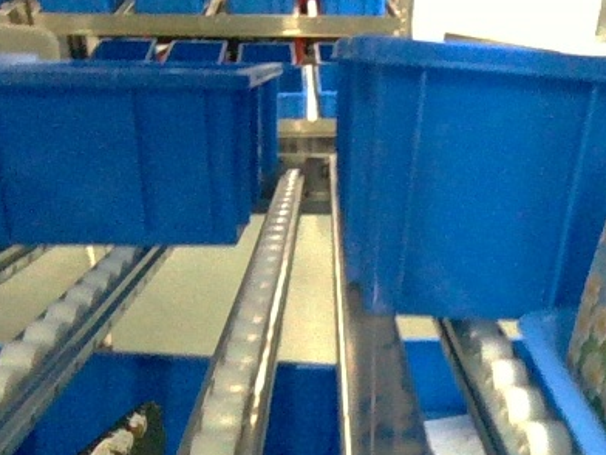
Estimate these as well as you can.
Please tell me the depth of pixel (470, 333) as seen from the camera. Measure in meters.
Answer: 0.443
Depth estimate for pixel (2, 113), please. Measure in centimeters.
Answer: 61.4
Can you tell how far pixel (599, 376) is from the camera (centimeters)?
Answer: 30.9
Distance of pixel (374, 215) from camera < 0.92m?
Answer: yes
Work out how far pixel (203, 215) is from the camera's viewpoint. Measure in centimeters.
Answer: 64.9
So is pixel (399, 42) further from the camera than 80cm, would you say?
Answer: no
